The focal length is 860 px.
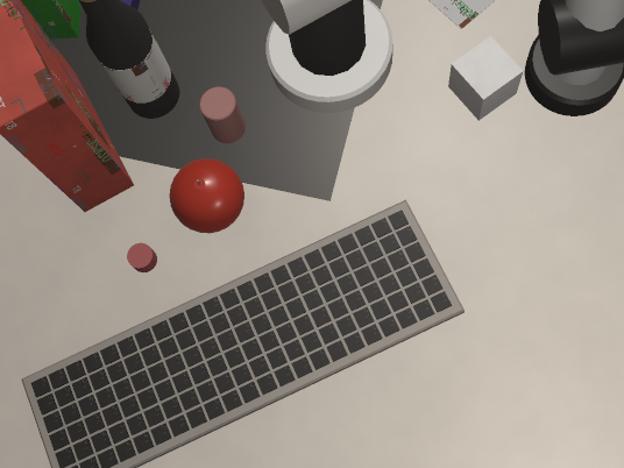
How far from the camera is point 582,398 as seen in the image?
2.716 ft

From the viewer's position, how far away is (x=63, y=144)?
79.2 centimetres

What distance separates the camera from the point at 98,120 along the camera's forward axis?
0.94 m

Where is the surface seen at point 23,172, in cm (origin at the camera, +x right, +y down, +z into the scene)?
(-32.1, -6.8, 95.1)

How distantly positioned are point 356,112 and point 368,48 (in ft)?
0.23

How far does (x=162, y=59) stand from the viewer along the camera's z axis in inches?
35.03

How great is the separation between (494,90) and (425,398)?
1.044 feet

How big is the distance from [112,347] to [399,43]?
0.45m

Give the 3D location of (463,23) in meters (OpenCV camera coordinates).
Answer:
(0.169, -0.234, 0.955)

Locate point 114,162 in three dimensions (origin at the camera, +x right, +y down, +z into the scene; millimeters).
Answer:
(-200, -73, 868)

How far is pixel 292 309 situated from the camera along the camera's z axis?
0.86m

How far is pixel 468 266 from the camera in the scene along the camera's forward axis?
34.47 inches

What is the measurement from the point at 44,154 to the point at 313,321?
0.30m

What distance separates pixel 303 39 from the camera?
85.1 cm

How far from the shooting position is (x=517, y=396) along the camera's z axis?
2.736ft

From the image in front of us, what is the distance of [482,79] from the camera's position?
2.880 ft

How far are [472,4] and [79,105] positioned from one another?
446 millimetres

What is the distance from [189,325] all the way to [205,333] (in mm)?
20
